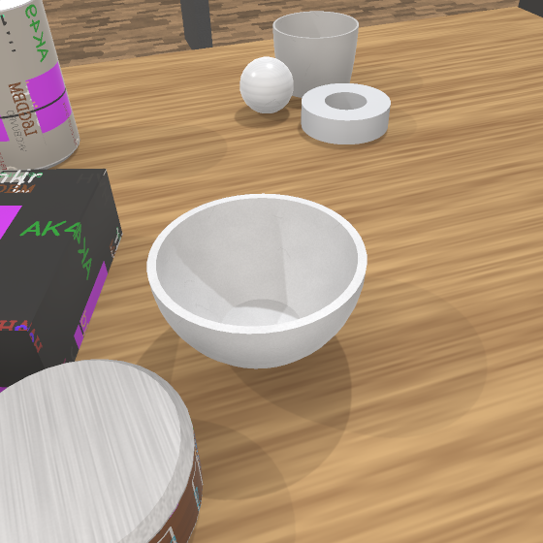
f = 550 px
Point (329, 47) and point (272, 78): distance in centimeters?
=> 5.8 centimetres
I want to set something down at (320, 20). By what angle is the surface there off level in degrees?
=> 88 degrees
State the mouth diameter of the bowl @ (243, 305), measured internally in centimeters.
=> 8.5 centimetres
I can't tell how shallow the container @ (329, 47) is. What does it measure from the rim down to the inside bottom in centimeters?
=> 4.5 centimetres
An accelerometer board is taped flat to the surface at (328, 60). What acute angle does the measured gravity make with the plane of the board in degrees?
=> 4 degrees
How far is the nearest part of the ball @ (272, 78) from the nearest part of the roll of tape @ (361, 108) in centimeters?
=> 1.1 centimetres
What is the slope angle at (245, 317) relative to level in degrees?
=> 0 degrees
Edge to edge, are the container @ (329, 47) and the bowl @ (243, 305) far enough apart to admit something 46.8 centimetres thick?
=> no
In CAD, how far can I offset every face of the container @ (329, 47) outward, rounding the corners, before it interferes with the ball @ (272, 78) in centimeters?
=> 1.2 centimetres
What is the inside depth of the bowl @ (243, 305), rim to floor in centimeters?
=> 4.6 centimetres
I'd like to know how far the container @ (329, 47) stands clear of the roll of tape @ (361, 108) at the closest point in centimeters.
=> 1.4 centimetres
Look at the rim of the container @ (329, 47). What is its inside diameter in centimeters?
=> 6.8 centimetres
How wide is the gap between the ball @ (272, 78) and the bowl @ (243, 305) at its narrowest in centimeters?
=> 18.0 centimetres
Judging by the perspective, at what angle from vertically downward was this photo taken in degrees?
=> 49 degrees
